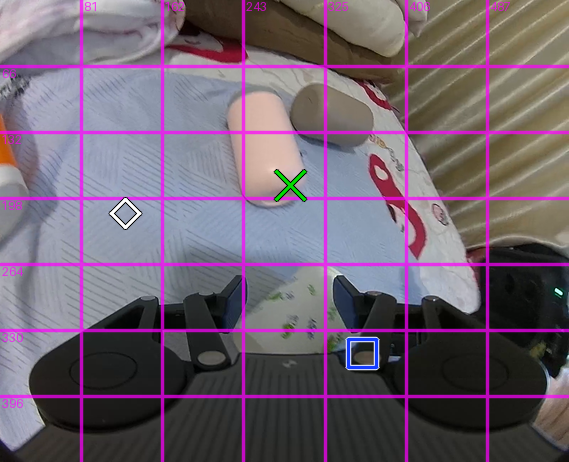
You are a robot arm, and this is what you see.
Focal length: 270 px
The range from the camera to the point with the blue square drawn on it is six centimetres.
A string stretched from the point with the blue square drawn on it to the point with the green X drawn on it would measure eighteen centimetres.
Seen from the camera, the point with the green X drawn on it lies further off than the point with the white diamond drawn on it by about six centimetres.
